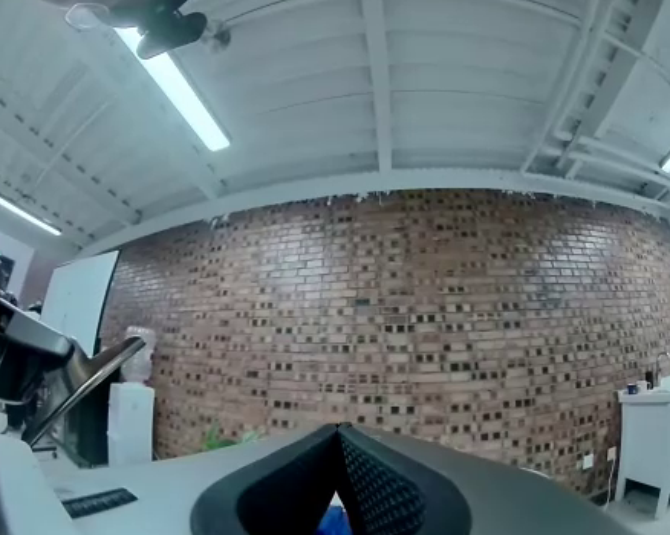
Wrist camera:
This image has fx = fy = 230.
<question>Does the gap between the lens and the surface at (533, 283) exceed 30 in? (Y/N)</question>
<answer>Y.</answer>
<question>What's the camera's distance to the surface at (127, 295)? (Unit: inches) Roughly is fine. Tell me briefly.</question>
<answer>Along the camera's viewing axis, the surface at (127, 295) is 88 in out.</answer>
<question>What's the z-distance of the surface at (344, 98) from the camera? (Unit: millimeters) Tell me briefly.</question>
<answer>The distance from the camera to the surface at (344, 98) is 1786 mm.</answer>
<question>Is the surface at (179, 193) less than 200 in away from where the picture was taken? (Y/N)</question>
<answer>Y.</answer>
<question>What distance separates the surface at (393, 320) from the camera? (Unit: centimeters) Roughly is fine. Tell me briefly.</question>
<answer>Measured from the camera, the surface at (393, 320) is 154 cm away.</answer>
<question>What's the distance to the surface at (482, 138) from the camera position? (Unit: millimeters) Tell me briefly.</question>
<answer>From where the picture was taken, the surface at (482, 138) is about 1948 mm away.</answer>
